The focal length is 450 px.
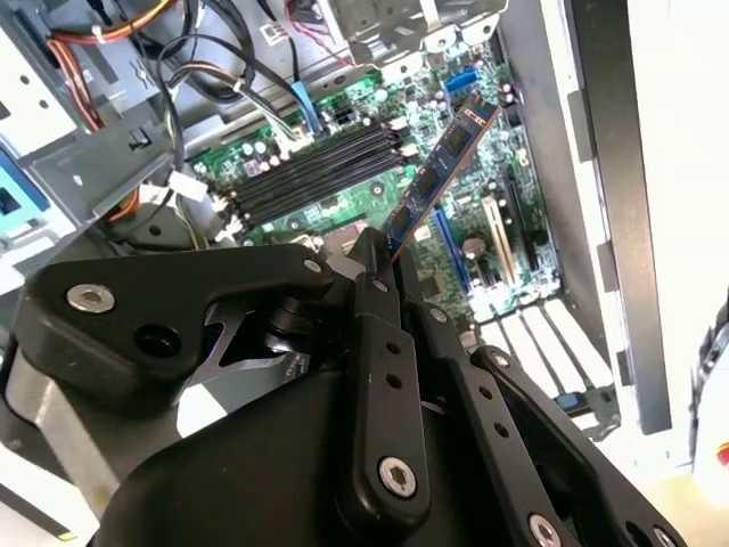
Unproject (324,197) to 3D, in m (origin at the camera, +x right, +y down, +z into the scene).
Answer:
(-0.031, -0.059, 0.357)

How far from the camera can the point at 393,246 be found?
147 mm

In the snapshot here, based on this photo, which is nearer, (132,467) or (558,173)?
(132,467)

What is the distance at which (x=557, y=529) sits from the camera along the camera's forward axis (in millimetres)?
65

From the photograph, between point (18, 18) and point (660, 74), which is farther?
point (660, 74)

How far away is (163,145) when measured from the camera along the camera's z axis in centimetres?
32.1

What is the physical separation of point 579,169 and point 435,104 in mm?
152

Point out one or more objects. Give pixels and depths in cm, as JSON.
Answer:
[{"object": "ram", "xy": [440, 171], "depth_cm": 14.4}]

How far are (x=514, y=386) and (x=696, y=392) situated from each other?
539 millimetres

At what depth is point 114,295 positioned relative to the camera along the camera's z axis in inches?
2.84

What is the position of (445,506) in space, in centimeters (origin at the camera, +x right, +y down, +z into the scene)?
(1.3, 3.6, 6.9)

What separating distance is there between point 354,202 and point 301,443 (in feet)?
1.014

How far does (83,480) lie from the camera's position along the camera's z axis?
6.4 centimetres

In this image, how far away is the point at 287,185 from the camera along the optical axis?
0.351 metres

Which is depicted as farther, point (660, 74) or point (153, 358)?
point (660, 74)

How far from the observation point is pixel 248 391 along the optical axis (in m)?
0.326

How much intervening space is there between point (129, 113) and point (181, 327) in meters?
0.283

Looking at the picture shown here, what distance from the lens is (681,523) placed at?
2.113 feet
